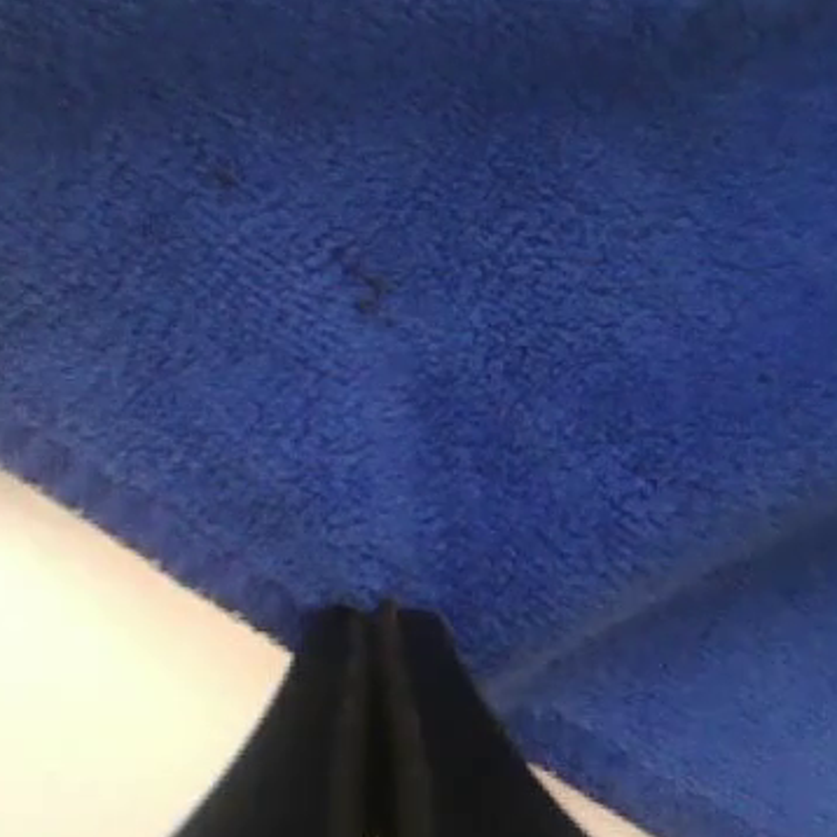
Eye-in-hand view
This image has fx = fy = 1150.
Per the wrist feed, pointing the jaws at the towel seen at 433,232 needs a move up.
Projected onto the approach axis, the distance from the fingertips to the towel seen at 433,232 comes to 24 mm.
